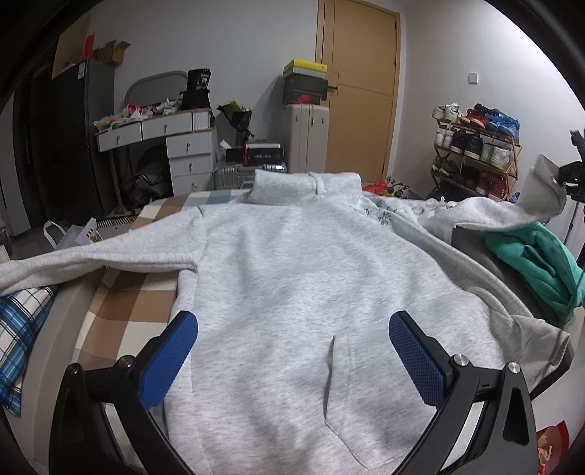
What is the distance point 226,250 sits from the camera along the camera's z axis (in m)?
0.355

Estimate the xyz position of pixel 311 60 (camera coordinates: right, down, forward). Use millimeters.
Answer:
(161, -1584, 1423)

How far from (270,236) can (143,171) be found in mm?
1562

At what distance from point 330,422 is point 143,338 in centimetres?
21.0

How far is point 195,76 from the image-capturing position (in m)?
1.048

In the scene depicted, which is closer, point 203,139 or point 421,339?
point 421,339

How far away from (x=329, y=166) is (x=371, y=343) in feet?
6.649

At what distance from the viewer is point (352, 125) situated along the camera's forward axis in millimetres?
1825

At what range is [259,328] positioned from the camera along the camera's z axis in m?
0.223

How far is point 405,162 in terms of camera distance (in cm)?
190.9

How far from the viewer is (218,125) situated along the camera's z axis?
149.0 centimetres

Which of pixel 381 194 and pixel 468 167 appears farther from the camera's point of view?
pixel 381 194

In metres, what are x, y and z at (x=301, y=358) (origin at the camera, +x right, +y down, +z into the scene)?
(0.009, 0.105, 0.198)

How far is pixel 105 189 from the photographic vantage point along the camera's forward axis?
1.301 m

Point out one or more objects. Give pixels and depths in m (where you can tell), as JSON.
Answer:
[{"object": "checked bed", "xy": [121, 303], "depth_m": 0.231}, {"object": "green garment", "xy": [538, 263]}, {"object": "light grey hooded sweatshirt", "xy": [292, 277], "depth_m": 0.309}]

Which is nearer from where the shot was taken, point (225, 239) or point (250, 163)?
point (225, 239)

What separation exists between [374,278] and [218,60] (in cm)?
195.6

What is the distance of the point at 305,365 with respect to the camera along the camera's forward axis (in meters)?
0.192
